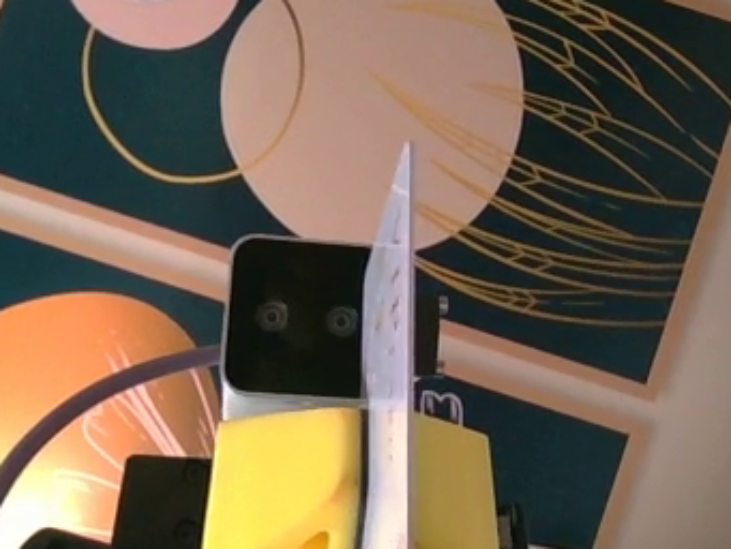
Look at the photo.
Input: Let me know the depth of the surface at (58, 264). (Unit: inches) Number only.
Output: 27.9
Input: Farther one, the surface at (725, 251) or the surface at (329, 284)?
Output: surface at (725, 251)
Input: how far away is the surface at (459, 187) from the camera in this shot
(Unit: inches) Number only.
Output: 27.7
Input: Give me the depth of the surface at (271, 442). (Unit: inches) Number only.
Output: 5.4
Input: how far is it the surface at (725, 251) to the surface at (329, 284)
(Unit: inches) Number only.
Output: 21.6
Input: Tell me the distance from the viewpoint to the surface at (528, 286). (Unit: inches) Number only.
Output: 27.3
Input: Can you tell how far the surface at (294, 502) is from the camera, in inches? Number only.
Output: 5.0
